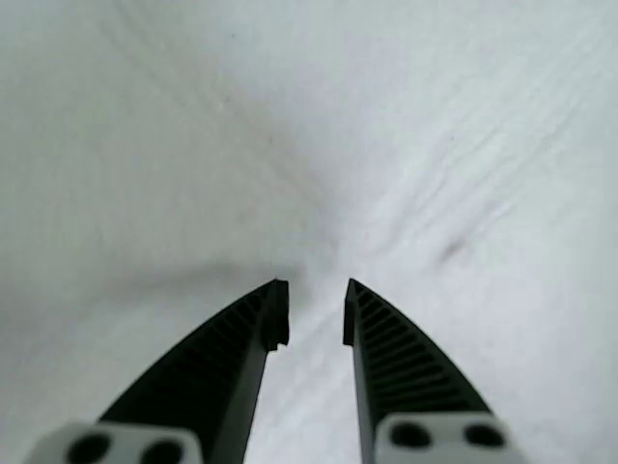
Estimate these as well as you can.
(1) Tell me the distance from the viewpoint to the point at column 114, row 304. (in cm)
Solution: Looks like 13.0 centimetres.
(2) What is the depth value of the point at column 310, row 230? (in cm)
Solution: Somewhere near 13.7 centimetres.
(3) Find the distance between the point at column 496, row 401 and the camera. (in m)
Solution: The camera is 0.144 metres from the point at column 496, row 401.
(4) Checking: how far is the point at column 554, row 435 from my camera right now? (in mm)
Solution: 146 millimetres from the camera.
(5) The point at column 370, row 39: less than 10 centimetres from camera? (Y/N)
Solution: N
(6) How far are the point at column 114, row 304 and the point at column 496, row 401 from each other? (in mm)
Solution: Best guess: 125 millimetres.
